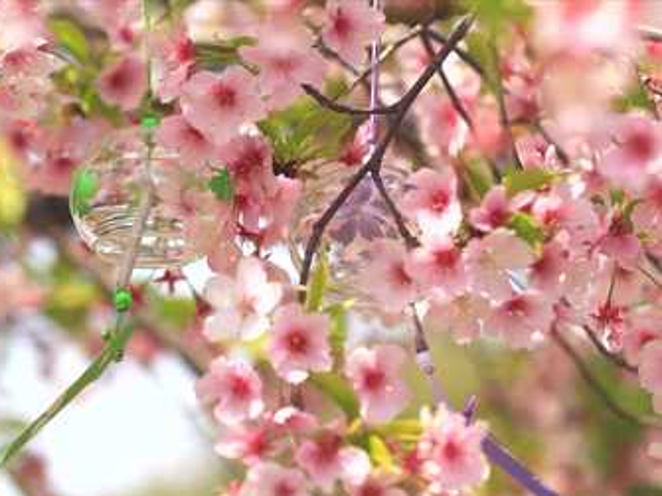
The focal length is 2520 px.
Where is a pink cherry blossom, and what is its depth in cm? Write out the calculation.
Pixel: (285, 64)
Opposite edges: (279, 26), (291, 103)
Span in the image = √((291 - 279)² + (103 - 26)²) = 78 px
Actual span ≈ 3.3 cm
Distance = focal length · actual span / span in the image = 2520 · 3.3 / 78 = 106.6 cm
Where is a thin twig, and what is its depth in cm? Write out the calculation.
Pixel: (376, 153)
Opposite edges: (299, 293), (467, 16)
Span in the image = √((467 - 299)² + (293 - 16)²) = 324 px
Actual span ≈ 14.1 cm
Distance = focal length · actual span / span in the image = 2520 · 14.1 / 324 = 109.7 cm
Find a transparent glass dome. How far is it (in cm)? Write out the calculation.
Pixel: (127, 198)
Opposite edges: (78, 172), (212, 238)
Span in the image = √((212 - 78)² + (238 - 172)²) = 149 px
Actual span ≈ 6.4 cm
Distance = focal length · actual span / span in the image = 2520 · 6.4 / 149 = 108.2 cm
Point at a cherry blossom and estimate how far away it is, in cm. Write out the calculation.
Pixel: (453, 449)
Opposite edges: (437, 410), (467, 487)
Span in the image = √((467 - 437)² + (487 - 410)²) = 83 px
Actual span ≈ 3.6 cm
Distance = focal length · actual span / span in the image = 2520 · 3.6 / 83 = 109.3 cm
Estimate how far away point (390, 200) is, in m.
1.097
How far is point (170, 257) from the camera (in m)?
1.098
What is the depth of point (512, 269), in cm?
106.8
